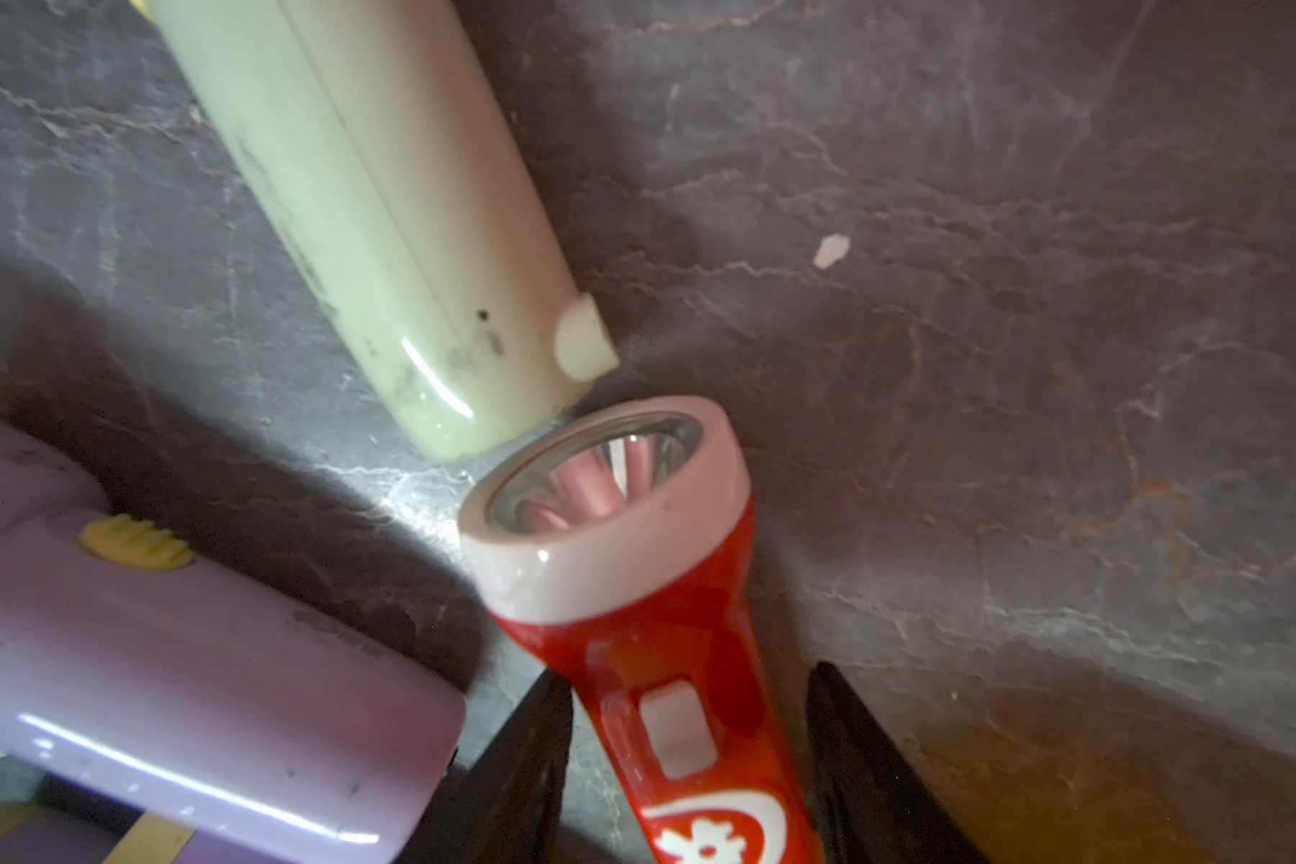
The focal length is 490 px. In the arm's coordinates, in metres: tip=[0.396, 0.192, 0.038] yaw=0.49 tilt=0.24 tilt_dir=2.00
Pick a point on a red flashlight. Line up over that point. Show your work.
Red flashlight: at (607, 526)
Where the gripper would land: (686, 700)
Error right in the picture ≈ -0.011 m
Error up in the picture ≈ 0.042 m
Picture right, in the arm's axes = (cos(yaw), sin(yaw)) = (cos(0.49), sin(0.49)) = (0.882, 0.471)
Picture up, in the arm's axes = (-sin(yaw), cos(yaw)) = (-0.471, 0.882)
Move = error right × picture right + error up × picture up = -0.011 × (0.882, 0.471) + 0.042 × (-0.471, 0.882) = (-0.029, 0.032) m
Target = tip + move = (0.396, 0.192) + (-0.029, 0.032) = (0.367, 0.224) m
Length of the move = √((-0.029)² + 0.032²) = 0.043 m
Lined up before the move (within 0.02 m)? 0.043 ≥ 0.02, so no
